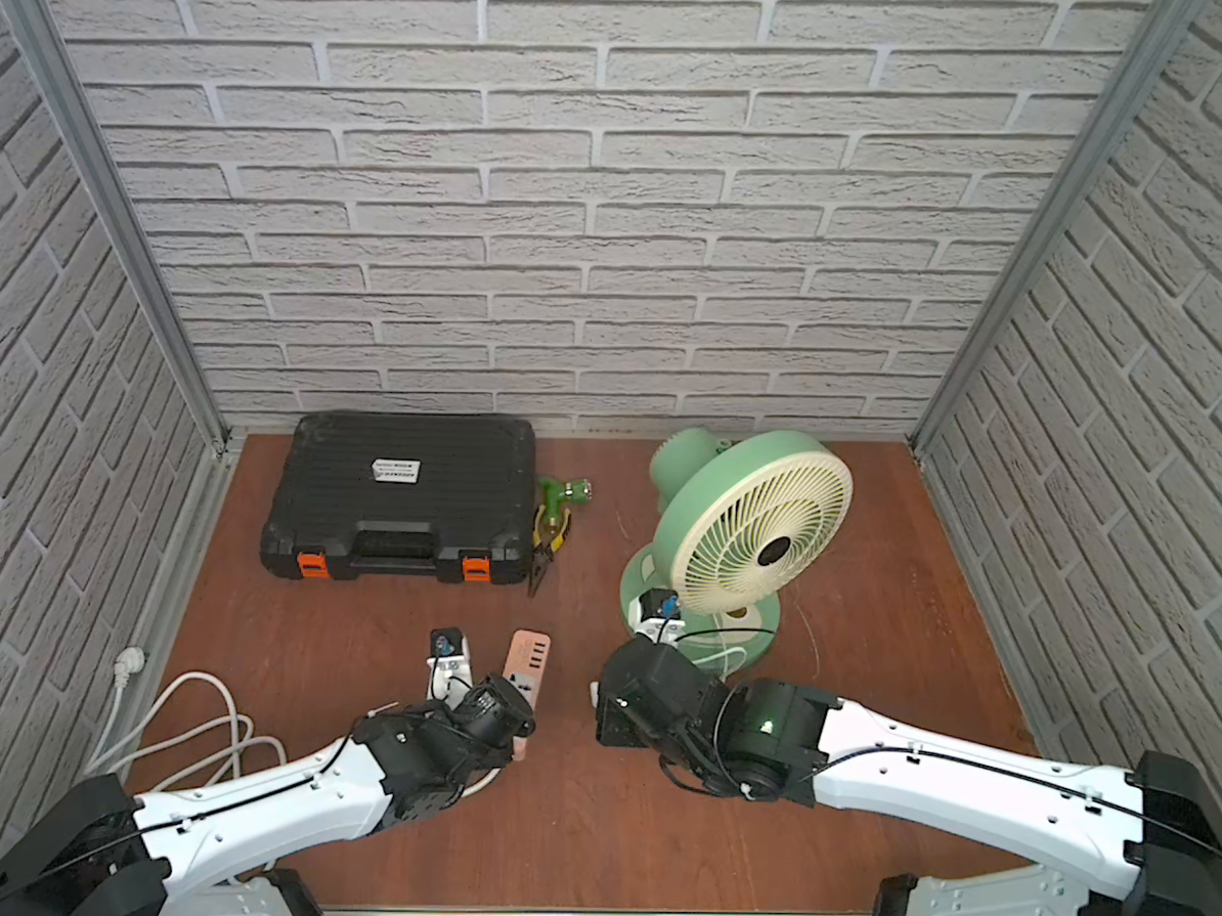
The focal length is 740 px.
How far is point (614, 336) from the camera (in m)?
1.125
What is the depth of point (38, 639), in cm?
82.4
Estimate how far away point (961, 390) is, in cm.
114.7
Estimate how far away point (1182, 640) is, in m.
0.768
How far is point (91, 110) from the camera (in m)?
0.867
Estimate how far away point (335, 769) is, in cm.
55.7
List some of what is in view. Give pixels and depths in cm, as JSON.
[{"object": "black tool case", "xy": [351, 495], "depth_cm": 105.3}]
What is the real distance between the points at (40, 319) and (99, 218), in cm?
19.7
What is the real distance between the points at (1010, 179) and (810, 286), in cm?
25.9
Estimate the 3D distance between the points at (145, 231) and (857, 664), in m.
1.102
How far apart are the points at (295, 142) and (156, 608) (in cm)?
66.5
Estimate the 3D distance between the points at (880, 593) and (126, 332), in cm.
110.4
